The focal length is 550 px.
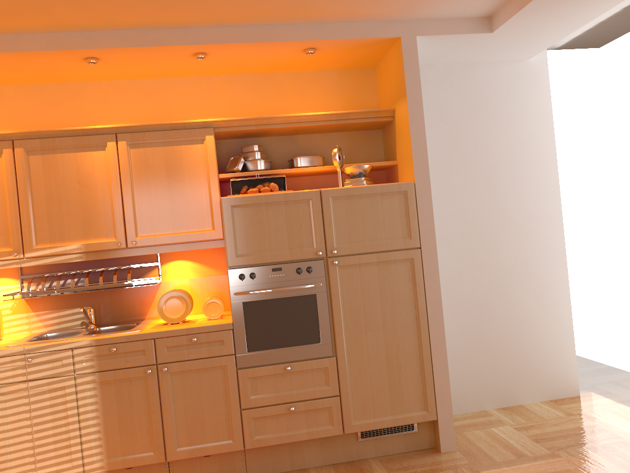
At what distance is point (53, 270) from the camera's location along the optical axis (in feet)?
11.9

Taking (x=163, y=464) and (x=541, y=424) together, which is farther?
(x=541, y=424)

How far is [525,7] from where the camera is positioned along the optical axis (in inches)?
123

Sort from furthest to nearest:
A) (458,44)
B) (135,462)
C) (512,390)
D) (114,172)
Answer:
(512,390) → (458,44) → (114,172) → (135,462)

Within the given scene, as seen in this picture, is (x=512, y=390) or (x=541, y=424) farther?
(x=512, y=390)

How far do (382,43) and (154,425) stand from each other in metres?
2.71

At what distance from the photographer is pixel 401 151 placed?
3599mm

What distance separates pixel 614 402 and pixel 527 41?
266 cm

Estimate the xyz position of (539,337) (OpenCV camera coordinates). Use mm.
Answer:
(1713, 771, 4157)

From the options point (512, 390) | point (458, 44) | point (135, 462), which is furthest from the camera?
point (512, 390)

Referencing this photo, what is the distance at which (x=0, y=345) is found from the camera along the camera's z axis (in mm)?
3176

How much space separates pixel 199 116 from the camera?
149 inches

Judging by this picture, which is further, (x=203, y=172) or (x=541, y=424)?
(x=541, y=424)

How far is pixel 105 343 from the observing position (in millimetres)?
3098

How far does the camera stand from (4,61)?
3169 mm

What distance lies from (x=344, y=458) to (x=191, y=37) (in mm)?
2709

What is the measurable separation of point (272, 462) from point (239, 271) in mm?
1188

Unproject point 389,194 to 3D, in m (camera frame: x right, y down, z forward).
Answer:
(0.46, -0.26, 3.38)

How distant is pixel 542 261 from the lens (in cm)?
417

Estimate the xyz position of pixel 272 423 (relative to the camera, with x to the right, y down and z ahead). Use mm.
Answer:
(-254, 1111, 3247)

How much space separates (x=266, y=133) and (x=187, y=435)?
1.98 m

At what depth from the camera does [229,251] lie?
127 inches

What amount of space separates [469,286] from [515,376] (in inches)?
30.5
